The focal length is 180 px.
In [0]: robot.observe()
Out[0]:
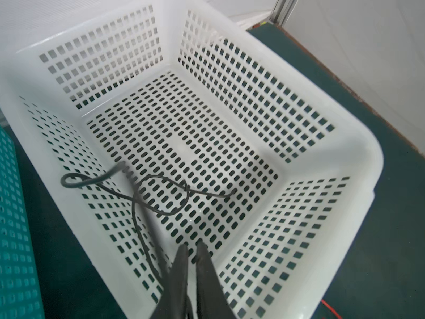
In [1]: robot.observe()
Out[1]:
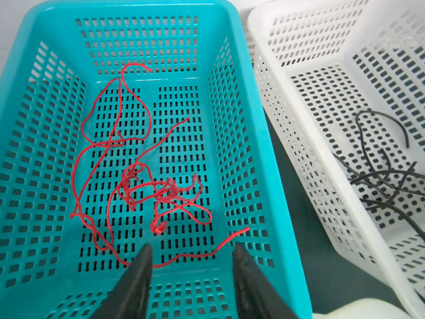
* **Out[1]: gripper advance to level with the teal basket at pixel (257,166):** 8.2 cm
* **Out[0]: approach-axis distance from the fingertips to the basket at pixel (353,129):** 11.6 cm
